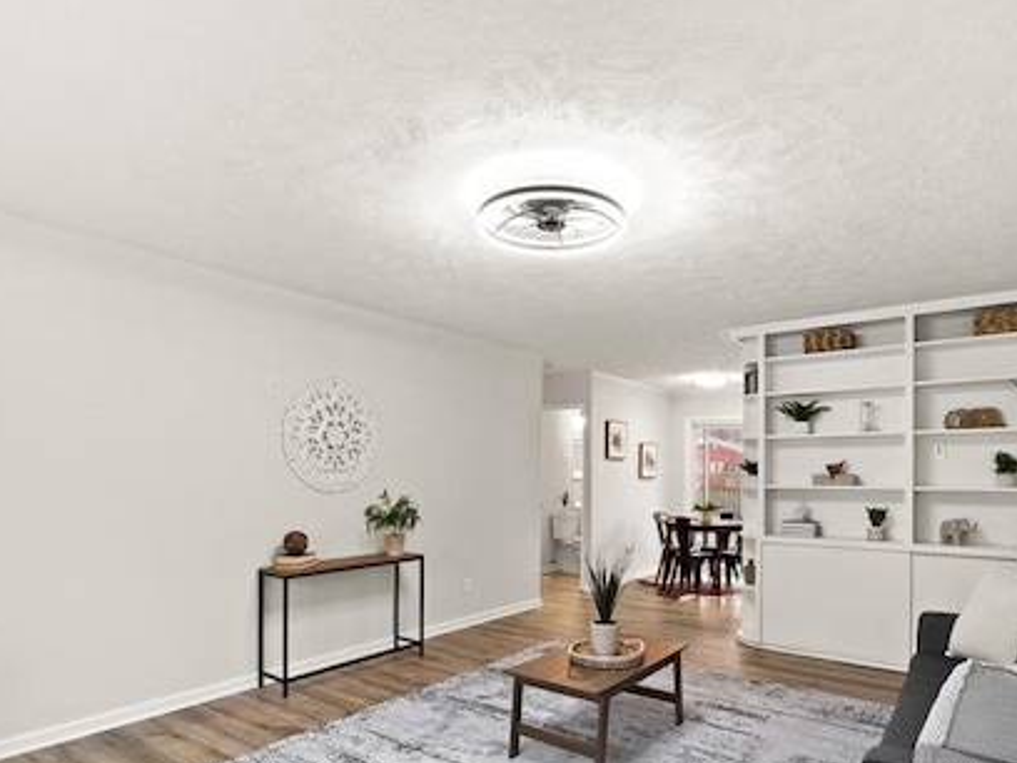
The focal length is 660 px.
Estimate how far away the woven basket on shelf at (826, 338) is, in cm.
488.3
